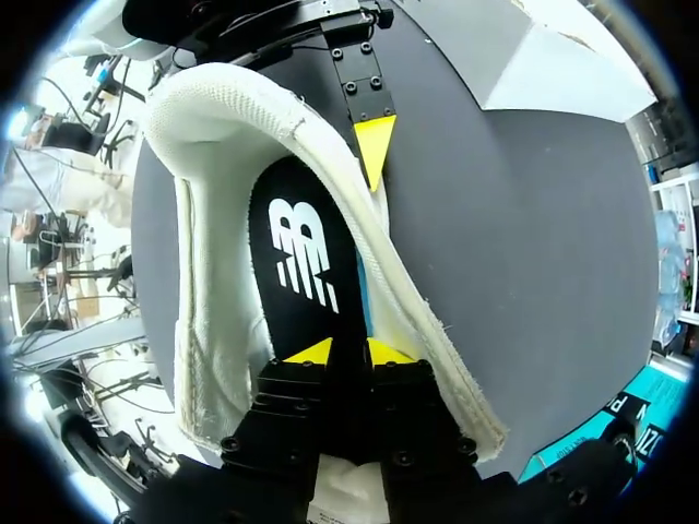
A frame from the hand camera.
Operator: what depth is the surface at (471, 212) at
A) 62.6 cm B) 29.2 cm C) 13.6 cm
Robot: C
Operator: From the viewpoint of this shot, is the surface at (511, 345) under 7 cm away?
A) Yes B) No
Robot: B
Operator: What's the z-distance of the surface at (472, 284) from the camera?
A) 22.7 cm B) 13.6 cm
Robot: B
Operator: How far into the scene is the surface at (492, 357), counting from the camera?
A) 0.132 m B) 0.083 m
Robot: A
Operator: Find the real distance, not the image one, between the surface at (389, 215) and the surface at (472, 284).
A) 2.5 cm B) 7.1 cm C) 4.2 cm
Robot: B
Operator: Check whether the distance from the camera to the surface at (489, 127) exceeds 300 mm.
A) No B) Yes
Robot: A
